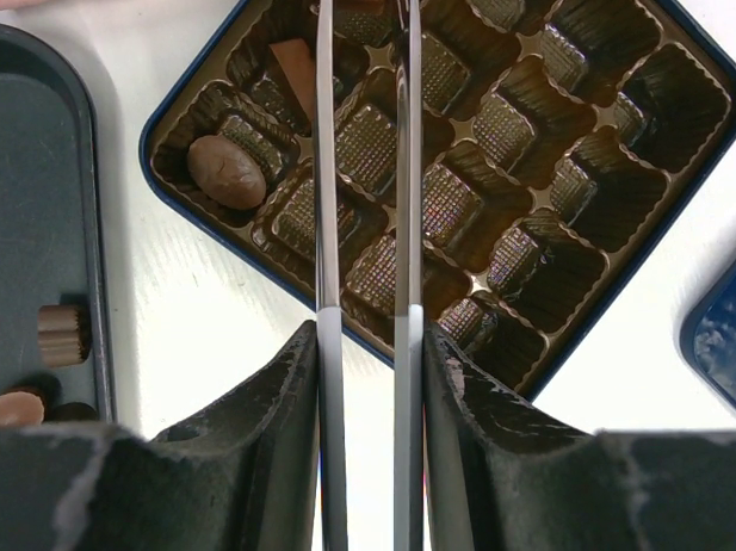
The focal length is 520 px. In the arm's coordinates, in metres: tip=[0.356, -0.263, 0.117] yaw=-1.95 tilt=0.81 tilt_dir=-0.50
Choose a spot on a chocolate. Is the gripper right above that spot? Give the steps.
Chocolate: pixel (228, 178)
Spot straight below the gripper: (351, 295)
Error right in the picture ≈ -0.050 m
Error up in the picture ≈ 0.051 m
Picture right, in the arm's axes = (cos(yaw), sin(yaw)) = (cos(-1.95), sin(-1.95)) = (-0.370, -0.929)
Picture up, in the arm's axes = (-sin(yaw), cos(yaw)) = (0.929, -0.370)
Move = error right * picture right + error up * picture up = -0.050 * (-0.370, -0.929) + 0.051 * (0.929, -0.370) = (0.066, 0.028) m
New position = tip + move = (0.356, -0.263) + (0.066, 0.028) = (0.422, -0.235) m
Length of the move = sqrt(0.066^2 + 0.028^2) = 0.072 m
Lined up (within 0.02 m)? 0.072 >= 0.02, so no
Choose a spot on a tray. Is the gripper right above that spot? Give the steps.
Tray: pixel (587, 94)
Spot straight below the gripper: (351, 295)
Error right in the picture ≈ 0.107 m
Error up in the picture ≈ 0.089 m
Picture right, in the arm's axes = (cos(yaw), sin(yaw)) = (cos(-1.95), sin(-1.95)) = (-0.370, -0.929)
Picture up, in the arm's axes = (-sin(yaw), cos(yaw)) = (0.929, -0.370)
Move = error right * picture right + error up * picture up = 0.107 * (-0.370, -0.929) + 0.089 * (0.929, -0.370) = (0.043, -0.132) m
New position = tip + move = (0.356, -0.263) + (0.043, -0.132) = (0.399, -0.395) m
Length of the move = sqrt(0.043^2 + (-0.132)^2) = 0.139 m
Lined up (within 0.02 m)? 0.139 >= 0.02, so no
